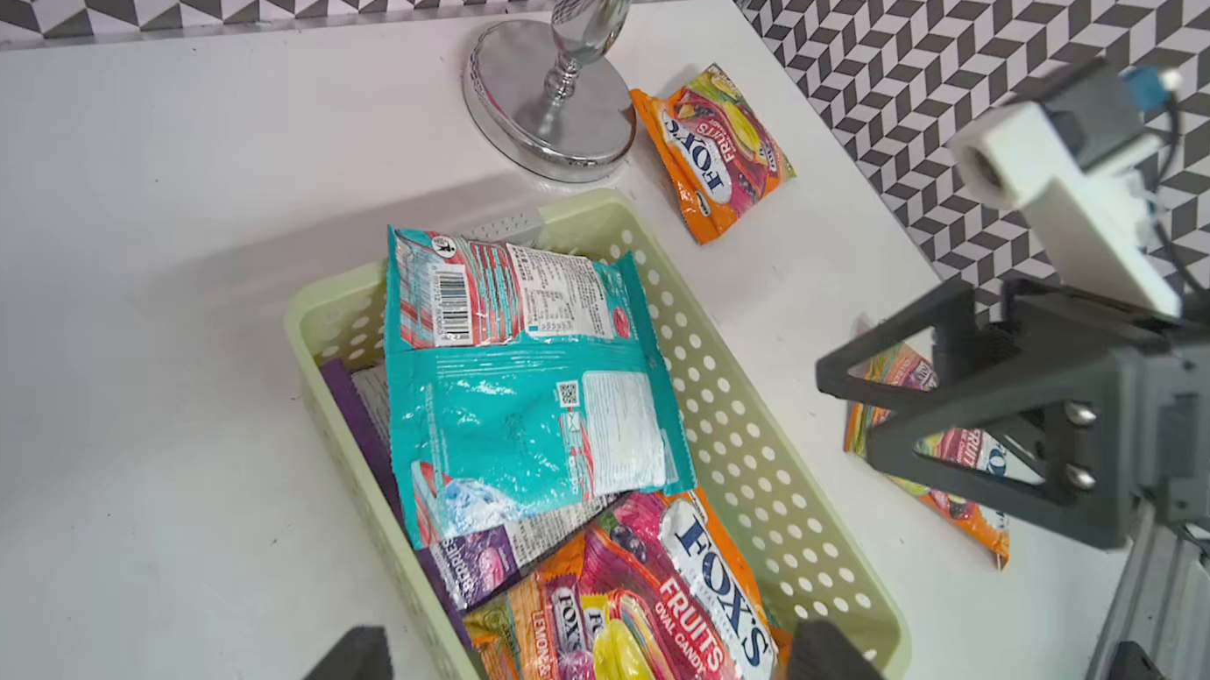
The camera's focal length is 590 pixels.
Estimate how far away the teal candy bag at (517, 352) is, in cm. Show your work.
True span: about 13.4 cm
Edges: (494, 243), (551, 509)
Apparent span = sqrt((551 - 494)^2 + (509 - 243)^2) = 272 px
Depth = focal length * true span / apparent span = 590 * 13.4 / 272 = 29.1 cm
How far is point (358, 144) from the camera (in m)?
0.43
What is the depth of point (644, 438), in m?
0.33
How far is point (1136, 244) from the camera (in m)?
0.21
